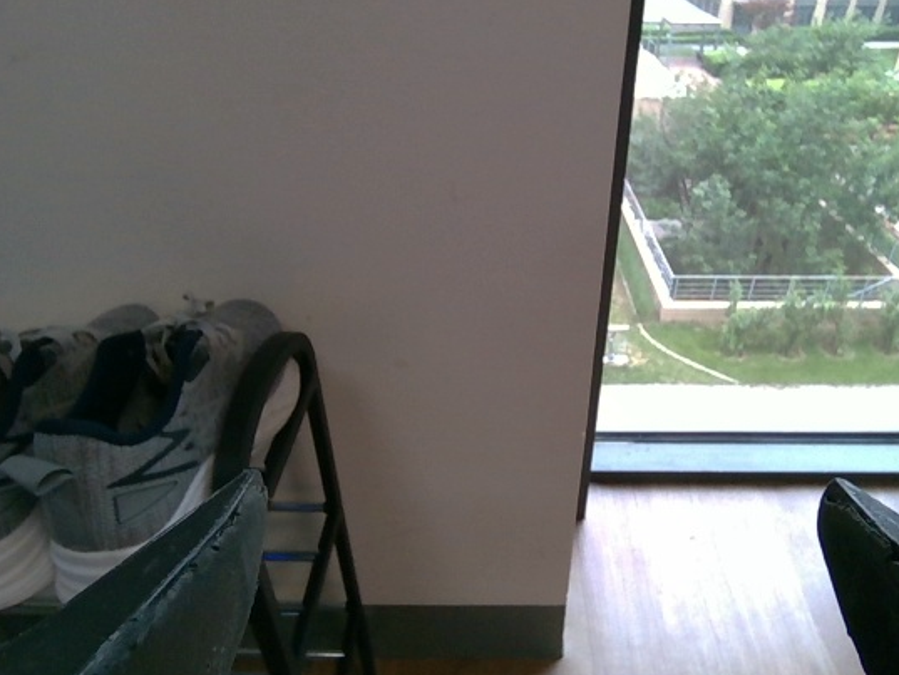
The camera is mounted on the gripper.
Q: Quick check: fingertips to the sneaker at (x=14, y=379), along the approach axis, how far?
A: 24.7 centimeters.
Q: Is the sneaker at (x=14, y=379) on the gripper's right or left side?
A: Left.
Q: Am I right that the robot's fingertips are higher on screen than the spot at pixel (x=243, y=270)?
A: No.
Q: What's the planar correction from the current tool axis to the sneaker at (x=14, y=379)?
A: 28.6 centimeters to the left / 14.0 centimeters down.
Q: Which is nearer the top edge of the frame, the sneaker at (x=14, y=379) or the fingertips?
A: The sneaker at (x=14, y=379).
